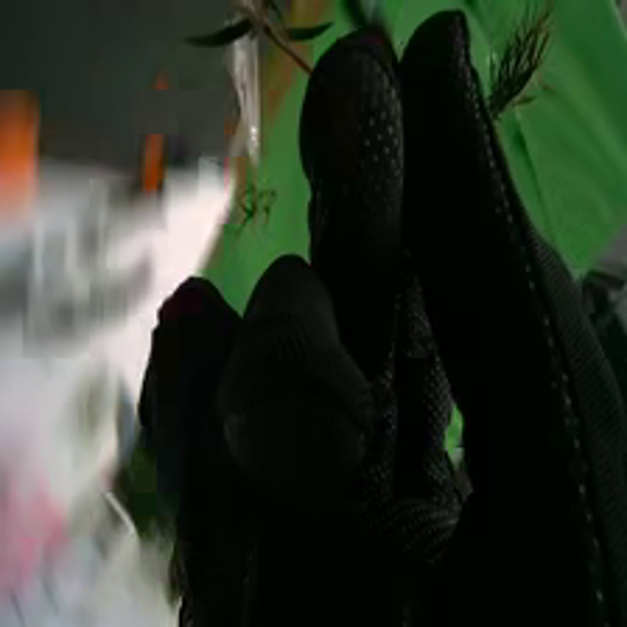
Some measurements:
### what's the real distance point <102, 54> to point <4, 348>
Measure in millimetres. Tell me briefly.
I get 96 millimetres.

### For this image, is point <4, 348> less than 76 millimetres away from the camera? Answer yes or no.
no

### Estimate the distance between the camera and point <74, 368>. Measure in millimetres. Tell me briefly.
It's about 218 millimetres away.

### how much further back is point <48, 337> compared to point <102, 54>
Measure in millimetres. Tell me briefly.
Depth difference is 54 millimetres.

### Which of point <37, 281> and point <48, 107> is at the greater distance from the camera? Tell me briefly.
Point <37, 281> is more distant.

